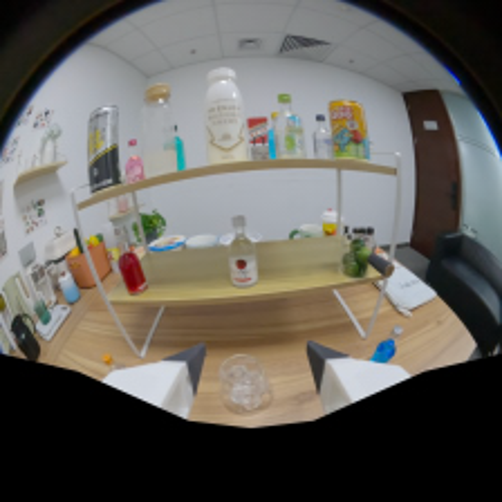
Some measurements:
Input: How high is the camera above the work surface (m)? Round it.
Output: 0.32 m
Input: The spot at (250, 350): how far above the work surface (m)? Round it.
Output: 0.00 m
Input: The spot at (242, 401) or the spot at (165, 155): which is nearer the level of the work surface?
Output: The spot at (242, 401)
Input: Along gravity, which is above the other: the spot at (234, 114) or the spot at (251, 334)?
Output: The spot at (234, 114)
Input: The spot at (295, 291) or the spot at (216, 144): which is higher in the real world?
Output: The spot at (216, 144)
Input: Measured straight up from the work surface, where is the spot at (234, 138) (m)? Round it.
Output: 0.36 m
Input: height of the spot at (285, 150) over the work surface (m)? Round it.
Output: 0.34 m
